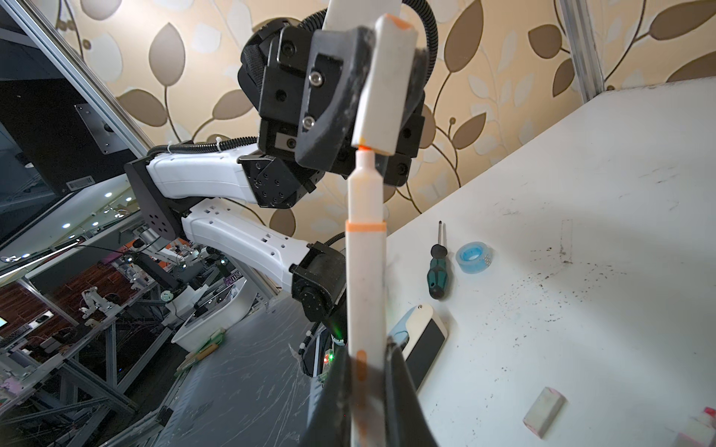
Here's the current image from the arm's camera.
- If I'm looking through this camera, how far away is the surface at 213,425? Use a full sentence.
- As far as I can tell, the surface at 213,425 is 0.440 metres from the camera.
- How far does the camera sit from the surface at 528,62? Use a full sentence.
- The surface at 528,62 is at a depth of 0.642 metres.
- Out of the surface at 327,344 and the surface at 175,72, which is closer in? Use a full sentence.
- Of the surface at 327,344 and the surface at 175,72, nearest the camera position is the surface at 327,344.
- Answer this for the image: the surface at 160,44 closer to the camera than the surface at 424,378?
- No
- How far off is the surface at 168,407 from whoever took this picture? Use a full sentence.
- The surface at 168,407 lies at roughly 0.568 metres from the camera.
- Could you work out the distance between the surface at 160,44 and the surface at 175,72? Use a full sentence.
- A string stretched from the surface at 160,44 to the surface at 175,72 would measure 0.053 metres.
